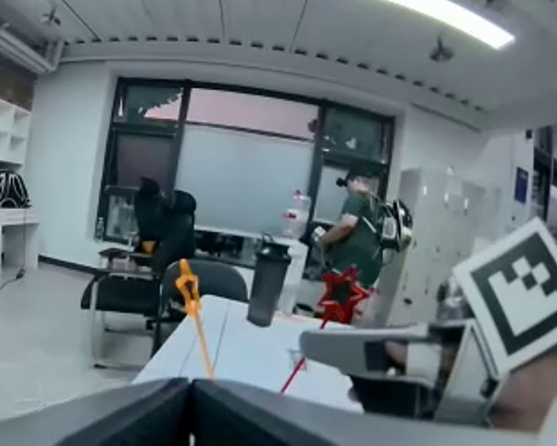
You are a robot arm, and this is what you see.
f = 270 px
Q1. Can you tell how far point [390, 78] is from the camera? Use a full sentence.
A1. Looking through the camera, point [390, 78] is about 3.06 meters away.

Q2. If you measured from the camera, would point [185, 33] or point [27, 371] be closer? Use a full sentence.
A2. From the camera's viewpoint, the closer of point [185, 33] and point [27, 371] is point [27, 371].

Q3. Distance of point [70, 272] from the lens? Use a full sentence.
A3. The distance from the camera to point [70, 272] is 2.49 meters.

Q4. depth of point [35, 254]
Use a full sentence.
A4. Point [35, 254] appears at a camera distance of 2.21 meters.

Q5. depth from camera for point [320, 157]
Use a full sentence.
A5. Measured from the camera, point [320, 157] is 3.35 meters away.

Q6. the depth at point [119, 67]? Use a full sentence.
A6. The camera is separated from point [119, 67] by 2.60 meters.

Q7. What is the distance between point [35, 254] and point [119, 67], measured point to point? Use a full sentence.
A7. The Euclidean distance from point [35, 254] to point [119, 67] measures 2.47 meters.

